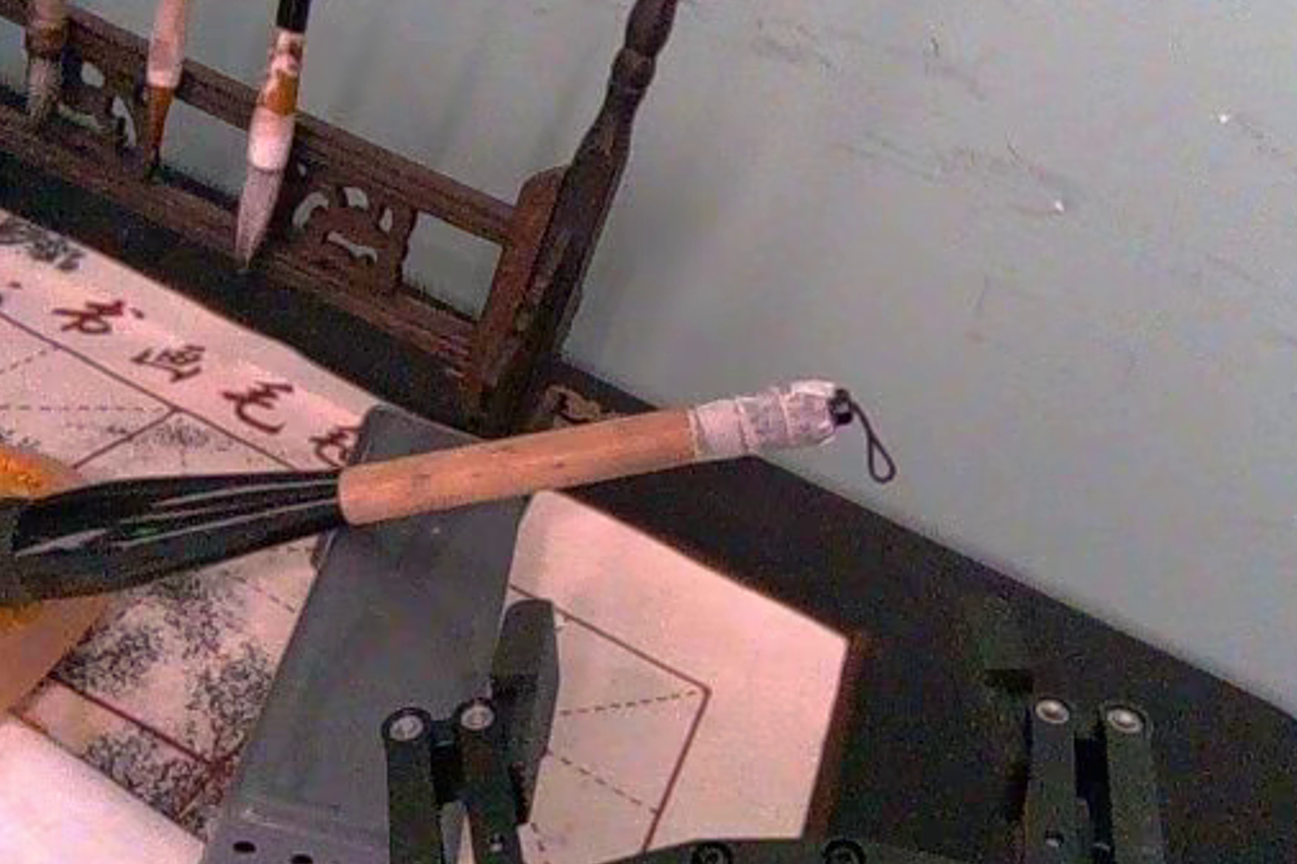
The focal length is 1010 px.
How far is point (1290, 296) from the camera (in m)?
0.372
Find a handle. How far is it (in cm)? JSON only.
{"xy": [788, 414], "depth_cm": 22.2}
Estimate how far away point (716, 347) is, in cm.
44.6
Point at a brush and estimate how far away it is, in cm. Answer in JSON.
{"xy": [275, 103], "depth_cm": 30.5}
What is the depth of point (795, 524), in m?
0.416
